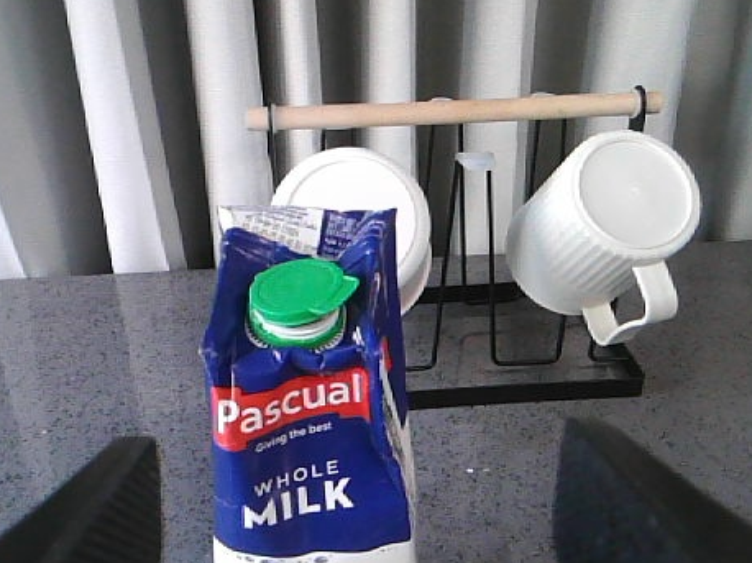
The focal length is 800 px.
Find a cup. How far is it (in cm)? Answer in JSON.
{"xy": [618, 207], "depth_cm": 42.1}
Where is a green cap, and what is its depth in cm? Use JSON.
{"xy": [293, 294], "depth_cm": 24.4}
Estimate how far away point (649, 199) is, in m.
0.425
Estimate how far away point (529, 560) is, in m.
0.397
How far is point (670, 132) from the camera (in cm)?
64.9
